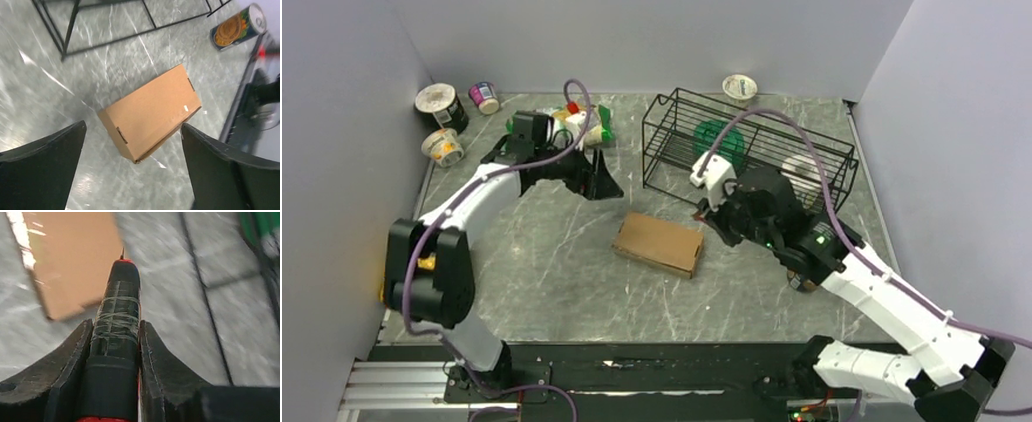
The box near (x=60, y=250) — depth? I need it in millimeters. -> 317
Give the depth of pixel (x=95, y=285) relative to the camera. I need it in millimeters. -> 325
Can you tell me which is farther away, pixel (x=99, y=298) or pixel (x=248, y=303)? -> pixel (x=248, y=303)
I'd like the distance from the camera to pixel (x=199, y=345). I need it in millimeters. -> 414
Along the viewing direction, how far away is pixel (x=152, y=253)? I need it in millimeters. -> 397
What is the depth value of pixel (x=240, y=273)? I need it in millimeters. -> 426
Give me the range from the camera to pixel (x=52, y=305). I need it in millimeters. -> 316
What is the direct line distance between the box near (x=60, y=250) and pixel (x=199, y=345)? I need it in millimeters. -> 210
